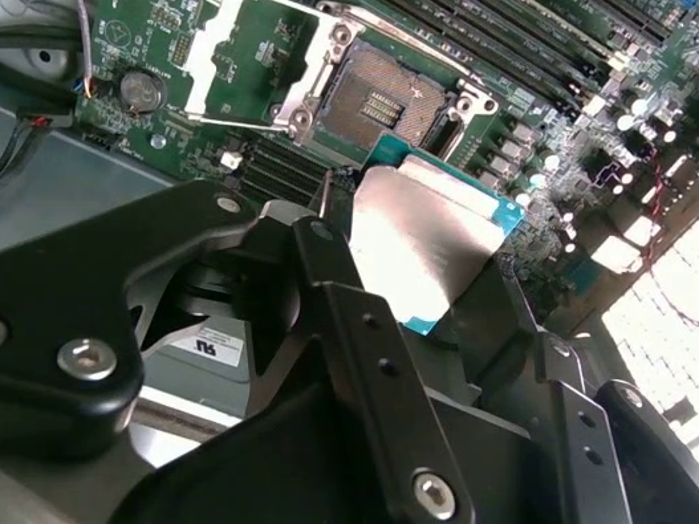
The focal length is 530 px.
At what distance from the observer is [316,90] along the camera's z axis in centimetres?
26.5

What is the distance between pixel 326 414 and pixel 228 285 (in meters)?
0.041

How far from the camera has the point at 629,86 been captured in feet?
0.853

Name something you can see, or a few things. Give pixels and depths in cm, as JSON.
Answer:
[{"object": "cpu cover", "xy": [263, 57], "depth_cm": 26.4}]

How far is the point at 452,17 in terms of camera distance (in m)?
0.246

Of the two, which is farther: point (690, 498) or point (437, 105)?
point (437, 105)

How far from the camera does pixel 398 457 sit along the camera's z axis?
0.209ft

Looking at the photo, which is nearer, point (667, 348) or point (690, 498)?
point (690, 498)

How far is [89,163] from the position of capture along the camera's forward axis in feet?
0.923

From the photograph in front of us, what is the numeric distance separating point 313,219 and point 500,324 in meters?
0.055

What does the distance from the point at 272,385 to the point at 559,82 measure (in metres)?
0.228

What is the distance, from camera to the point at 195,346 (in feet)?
0.727

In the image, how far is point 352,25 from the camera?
24.9cm

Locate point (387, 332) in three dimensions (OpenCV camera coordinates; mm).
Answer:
(6, 12, 87)

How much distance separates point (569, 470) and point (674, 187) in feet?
0.824

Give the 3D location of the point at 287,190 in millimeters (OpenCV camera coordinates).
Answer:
(-35, -41, 301)

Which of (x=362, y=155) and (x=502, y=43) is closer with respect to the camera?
(x=502, y=43)

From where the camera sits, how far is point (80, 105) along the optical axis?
0.284 metres
